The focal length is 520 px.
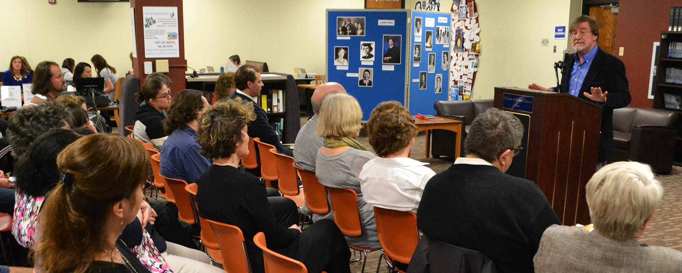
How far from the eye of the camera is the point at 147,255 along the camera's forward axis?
217 cm

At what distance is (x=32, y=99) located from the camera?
216 inches

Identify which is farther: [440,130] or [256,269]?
[440,130]

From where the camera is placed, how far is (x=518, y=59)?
11.3 m

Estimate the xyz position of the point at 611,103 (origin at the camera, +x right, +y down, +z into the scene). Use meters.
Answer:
(1.90, -0.23, 3.68)

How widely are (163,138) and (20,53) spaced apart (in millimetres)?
8256

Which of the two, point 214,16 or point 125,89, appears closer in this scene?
point 125,89

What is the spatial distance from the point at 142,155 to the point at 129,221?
20 centimetres

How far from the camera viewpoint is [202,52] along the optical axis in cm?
1238

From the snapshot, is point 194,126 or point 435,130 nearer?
point 194,126

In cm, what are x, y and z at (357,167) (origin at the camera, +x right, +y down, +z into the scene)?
(10, 19, 313)

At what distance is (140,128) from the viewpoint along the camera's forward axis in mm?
4766

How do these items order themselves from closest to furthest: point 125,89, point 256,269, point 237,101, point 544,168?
1. point 256,269
2. point 237,101
3. point 544,168
4. point 125,89

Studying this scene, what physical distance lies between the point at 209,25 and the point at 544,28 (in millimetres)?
7406

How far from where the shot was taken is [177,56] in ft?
21.1

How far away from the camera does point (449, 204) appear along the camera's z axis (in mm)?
2049

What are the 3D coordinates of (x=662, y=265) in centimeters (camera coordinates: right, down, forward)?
(95, 38, 155)

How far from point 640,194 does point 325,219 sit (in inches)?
66.3

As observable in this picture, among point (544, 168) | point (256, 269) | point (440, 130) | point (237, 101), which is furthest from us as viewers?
point (440, 130)

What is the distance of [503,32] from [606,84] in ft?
27.0

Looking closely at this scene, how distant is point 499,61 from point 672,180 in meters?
5.70

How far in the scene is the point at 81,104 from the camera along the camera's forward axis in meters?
4.42

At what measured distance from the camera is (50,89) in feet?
17.6
